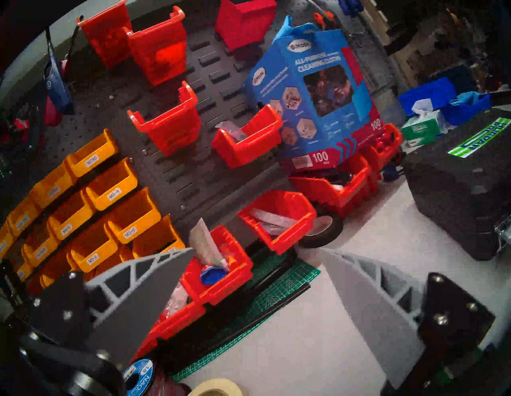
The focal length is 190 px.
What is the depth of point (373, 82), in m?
0.583
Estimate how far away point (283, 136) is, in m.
0.406
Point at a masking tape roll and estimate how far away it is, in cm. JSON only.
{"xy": [219, 387], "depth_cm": 22.1}
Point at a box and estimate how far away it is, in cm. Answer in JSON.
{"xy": [307, 76], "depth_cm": 30.3}
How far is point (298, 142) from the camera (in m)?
0.380
